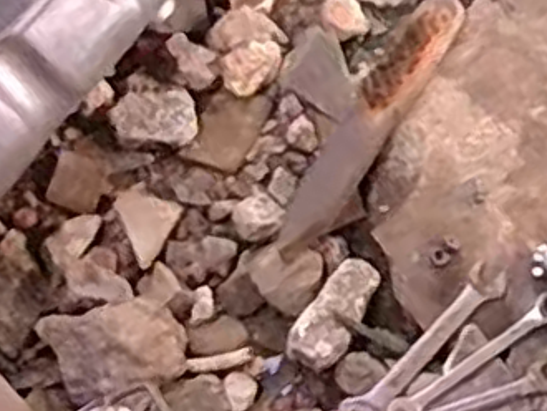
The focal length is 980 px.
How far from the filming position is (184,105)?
723 millimetres

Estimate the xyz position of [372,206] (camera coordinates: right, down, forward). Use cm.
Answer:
(7.2, 0.1, 71.4)

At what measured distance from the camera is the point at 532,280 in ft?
2.246

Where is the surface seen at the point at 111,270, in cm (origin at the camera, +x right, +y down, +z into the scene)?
(-11.2, 4.6, 69.1)

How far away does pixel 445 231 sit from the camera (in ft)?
2.274

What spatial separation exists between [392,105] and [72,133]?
0.774 ft

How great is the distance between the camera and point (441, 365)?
26.06 inches

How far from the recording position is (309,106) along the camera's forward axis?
74.7 cm

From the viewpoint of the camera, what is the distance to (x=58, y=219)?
719 millimetres

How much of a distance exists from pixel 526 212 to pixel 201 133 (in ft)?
0.796

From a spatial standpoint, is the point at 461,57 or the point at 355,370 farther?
the point at 461,57

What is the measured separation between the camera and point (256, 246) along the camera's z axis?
708 mm

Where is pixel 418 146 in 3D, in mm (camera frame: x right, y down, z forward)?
(106, -43, 714)

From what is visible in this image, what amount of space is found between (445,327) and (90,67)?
296mm

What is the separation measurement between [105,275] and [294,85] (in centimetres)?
20.3

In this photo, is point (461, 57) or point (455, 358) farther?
point (461, 57)

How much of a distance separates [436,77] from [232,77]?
0.152m

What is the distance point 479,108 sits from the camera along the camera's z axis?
0.722 meters

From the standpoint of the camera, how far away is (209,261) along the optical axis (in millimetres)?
700

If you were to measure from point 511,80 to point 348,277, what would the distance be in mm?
196
